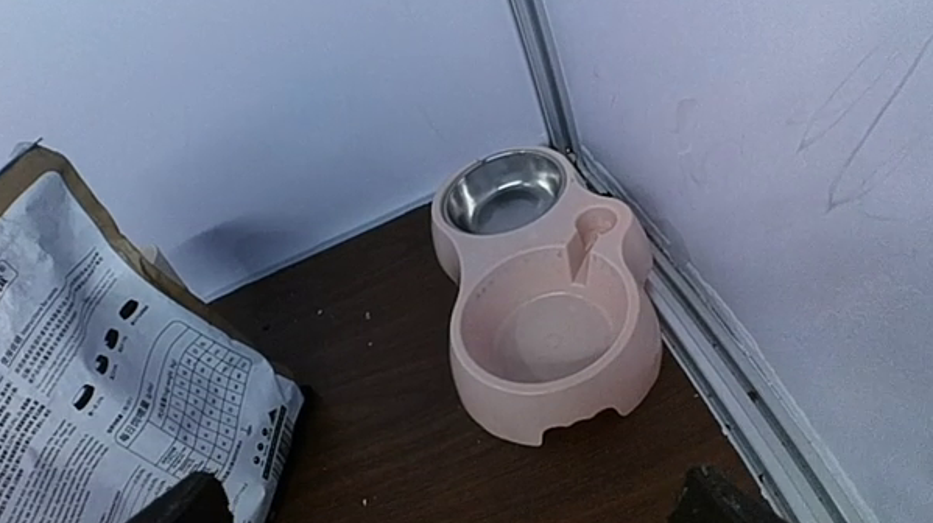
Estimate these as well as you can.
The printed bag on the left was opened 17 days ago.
Q1. how far ahead of the gripper tips is the bowl located at (544, 333) along its axis
(Unit: millimetres)
A1. 267

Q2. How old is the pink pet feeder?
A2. Can't tell from the photo.

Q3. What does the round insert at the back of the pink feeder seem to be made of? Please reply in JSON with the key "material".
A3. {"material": "metal"}

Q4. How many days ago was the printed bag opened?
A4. The printed bag was opened 17 days ago.

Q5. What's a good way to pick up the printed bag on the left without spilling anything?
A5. Keep it upright and support its base.

Q6. Check: the spot located at (77, 369) lies to the left of the end effector? Yes or no?
A6. yes

